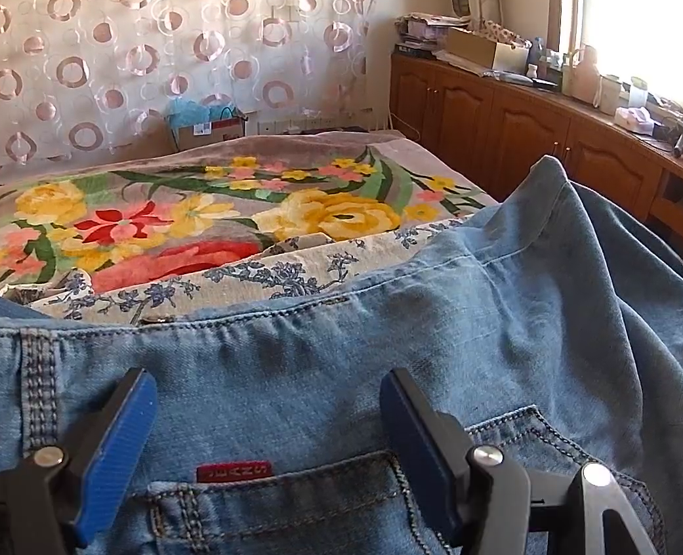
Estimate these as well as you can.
Tell me how far into the scene the point at (x=174, y=299) sits, measured from the camera. [mm] No need to be exact. Digits only.
Answer: 224
The wooden cupboard near (x=523, y=142): more than 3000 mm from the lens or not? Yes or no?
Answer: no
distance from camera to the flowery blanket near (x=208, y=221) (mm)? No need to be exact. Digits only.
Answer: 836
Is the point at (x=184, y=52) or the blue jeans near (x=273, y=359) the nearer one?
Answer: blue jeans near (x=273, y=359)
Estimate how far from the lens the point at (x=165, y=342) is. [mm] No need to be exact. Digits only.
Answer: 131
Measure how far the wooden cupboard near (x=523, y=142) and the blue jeans near (x=273, y=359) are from each other. [mm] No need to be exact. Digits only.
Answer: 1538
Estimate the distance from the camera to the point at (x=276, y=223). [mm] No need to be exact. Digits only.
Answer: 850
